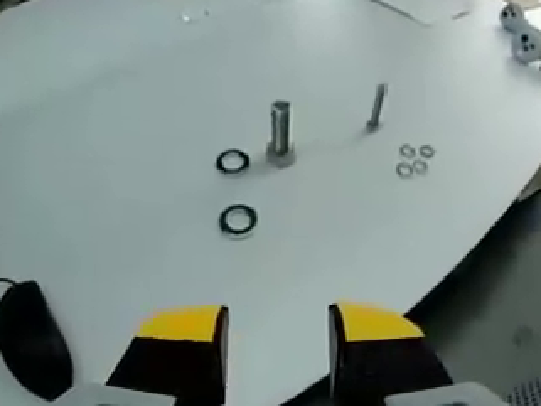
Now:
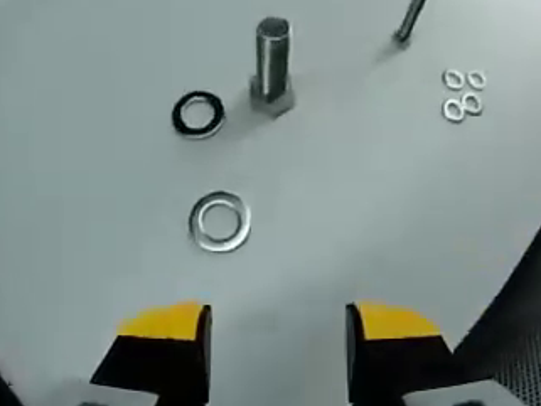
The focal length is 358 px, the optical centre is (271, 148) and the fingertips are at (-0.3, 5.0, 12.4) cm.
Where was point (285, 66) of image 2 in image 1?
[287, 128]
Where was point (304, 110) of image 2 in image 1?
[303, 165]
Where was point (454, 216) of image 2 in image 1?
[399, 235]
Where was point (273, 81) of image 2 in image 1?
[281, 139]
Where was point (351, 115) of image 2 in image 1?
[333, 169]
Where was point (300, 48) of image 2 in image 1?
[301, 124]
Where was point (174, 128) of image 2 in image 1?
[216, 169]
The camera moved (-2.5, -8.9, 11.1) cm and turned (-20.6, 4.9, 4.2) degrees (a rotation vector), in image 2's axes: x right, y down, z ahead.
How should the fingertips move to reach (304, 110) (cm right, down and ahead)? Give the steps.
Match in image 1: (303, 165)
Lens distortion: small
Without the rotation = (303, 165) rotated by (20.6, -4.9, -4.2) degrees = (269, 31)
Shift in y = 31 − 110 = -79 px
Pixels from centre = 31 − 148 = -117 px
Depth = (focal length × move down − pixels from centre × move ahead) ÷ shift = (358 × (-8.9) − (-117) × 11.1) ÷ (-79) = (-3186.2 − (-1298.7)) ÷ (-79) = -1887.5 ÷ (-79) = 23.9 cm
Right of the camera = (x − centre x) × depth ÷ focal length = (304 − 271) × 23.9 ÷ 358 = 2.2 cm
Down from the camera = (y − centre y) × depth ÷ focal length = (110 − 148) × 23.9 ÷ 358 = -2.5 cm
From the fingertips = (right, down, depth) − fingertips = (2.2, -2.5, 23.9) − (-0.3, 5.0, 12.4) = (2.5, -7.5, 11.5) cm
Between the fingers? no
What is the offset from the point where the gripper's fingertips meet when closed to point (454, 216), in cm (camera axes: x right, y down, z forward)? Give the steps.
Match in image 1: (399, 235)
Lens distortion: significant, but it mostly cancels in the depth
Without the rotation = (399, 235) rotated by (20.6, -4.9, -4.2) degrees = (364, 96)
Shift in y = 96 − 216 = -120 px
Pixels from centre = 96 − 148 = -52 px
Depth = (focal length × move down − pixels from centre × move ahead) ÷ shift = (358 × (-8.9) − (-52) × 11.1) ÷ (-120) = (-3186.2 − (-577.2)) ÷ (-120) = -2609 ÷ (-120) = 21.7 cm
Right of the camera ≈ 12.4 cm
Down from the camera ≈ 4.6 cm
From the fingertips = (right, down, depth) − fingertips = (12.4, 4.6, 21.7) − (-0.3, 5.0, 12.4) = (12.7, -0.4, 9.3) cm
Between the fingers? no
